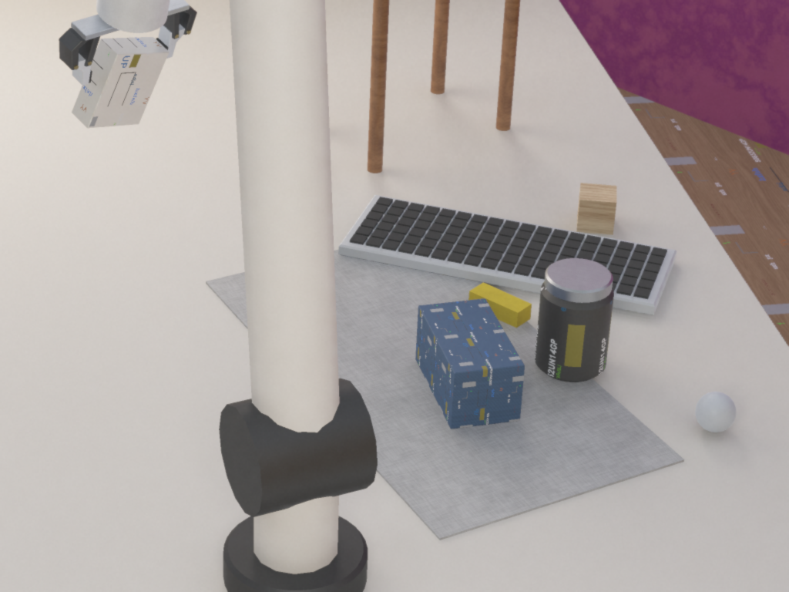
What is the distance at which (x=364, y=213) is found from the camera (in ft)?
7.35

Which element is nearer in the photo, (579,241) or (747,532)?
(747,532)

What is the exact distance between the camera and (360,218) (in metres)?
2.23

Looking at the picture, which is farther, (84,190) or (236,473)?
(84,190)

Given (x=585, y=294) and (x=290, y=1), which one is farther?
(x=585, y=294)

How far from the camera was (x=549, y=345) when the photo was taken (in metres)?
1.97

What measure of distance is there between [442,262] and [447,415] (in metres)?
0.29

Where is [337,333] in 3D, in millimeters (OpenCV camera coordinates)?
(-59, 39, 2044)

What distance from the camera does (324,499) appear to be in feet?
5.33

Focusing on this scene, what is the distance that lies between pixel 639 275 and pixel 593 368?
208 millimetres

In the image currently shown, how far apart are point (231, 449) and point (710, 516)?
469 millimetres

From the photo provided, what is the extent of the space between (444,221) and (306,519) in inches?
26.47

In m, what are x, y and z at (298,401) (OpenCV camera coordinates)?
(-0.077, 0.085, 1.572)

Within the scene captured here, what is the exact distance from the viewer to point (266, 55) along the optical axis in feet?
4.78

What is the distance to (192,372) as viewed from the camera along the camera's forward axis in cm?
197.4

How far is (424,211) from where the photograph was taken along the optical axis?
88.40 inches

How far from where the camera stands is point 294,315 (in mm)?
1542
